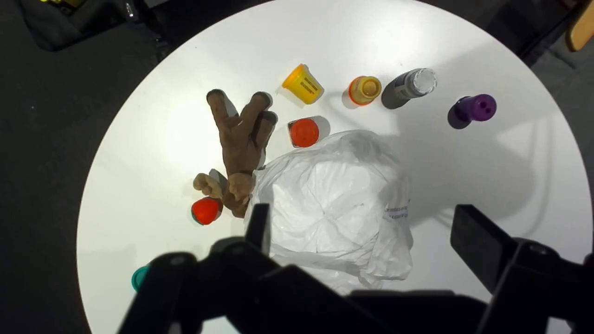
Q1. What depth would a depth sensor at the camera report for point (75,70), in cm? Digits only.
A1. 129.4

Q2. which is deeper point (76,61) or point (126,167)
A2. point (76,61)

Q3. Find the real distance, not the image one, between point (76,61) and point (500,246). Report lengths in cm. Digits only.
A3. 154.3

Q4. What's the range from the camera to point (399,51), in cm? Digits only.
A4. 60.4

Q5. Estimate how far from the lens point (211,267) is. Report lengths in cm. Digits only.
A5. 11.3

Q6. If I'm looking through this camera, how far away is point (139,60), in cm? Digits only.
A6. 129.6

